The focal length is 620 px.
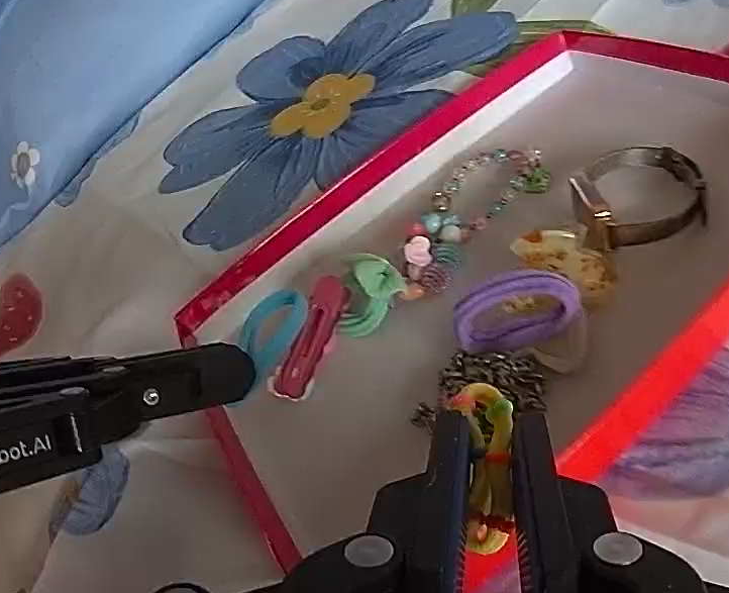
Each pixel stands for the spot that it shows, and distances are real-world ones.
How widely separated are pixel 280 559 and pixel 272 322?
13.6cm

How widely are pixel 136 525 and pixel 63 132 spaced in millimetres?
470

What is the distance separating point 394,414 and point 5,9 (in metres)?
0.723

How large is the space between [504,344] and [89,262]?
0.355 metres

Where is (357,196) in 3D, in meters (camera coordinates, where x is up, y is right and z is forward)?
(0.055, -0.004, 0.340)

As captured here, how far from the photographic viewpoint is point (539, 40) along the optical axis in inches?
13.74

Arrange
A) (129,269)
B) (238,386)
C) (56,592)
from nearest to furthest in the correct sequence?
(238,386) → (56,592) → (129,269)

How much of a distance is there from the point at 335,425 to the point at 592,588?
7.33 inches

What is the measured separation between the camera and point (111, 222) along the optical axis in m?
0.471

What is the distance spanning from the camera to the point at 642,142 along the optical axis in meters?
0.273

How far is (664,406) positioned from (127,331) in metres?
0.294

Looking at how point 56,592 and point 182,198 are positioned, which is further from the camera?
point 182,198

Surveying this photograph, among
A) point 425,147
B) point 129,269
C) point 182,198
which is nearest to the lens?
point 425,147

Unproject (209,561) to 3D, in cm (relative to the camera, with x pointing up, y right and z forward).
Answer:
(-9.5, -5.9, 20.8)

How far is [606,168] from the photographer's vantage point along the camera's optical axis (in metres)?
0.267

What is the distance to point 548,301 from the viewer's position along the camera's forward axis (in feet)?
0.717

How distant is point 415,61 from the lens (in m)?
0.422

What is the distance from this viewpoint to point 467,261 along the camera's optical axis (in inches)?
10.99

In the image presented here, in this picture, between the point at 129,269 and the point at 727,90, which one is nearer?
the point at 727,90

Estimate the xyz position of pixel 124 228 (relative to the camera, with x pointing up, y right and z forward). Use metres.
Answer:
(0.049, -0.186, 0.452)

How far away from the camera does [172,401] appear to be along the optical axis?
189 mm

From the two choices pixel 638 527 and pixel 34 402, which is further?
pixel 638 527

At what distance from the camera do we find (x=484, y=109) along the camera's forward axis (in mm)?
349
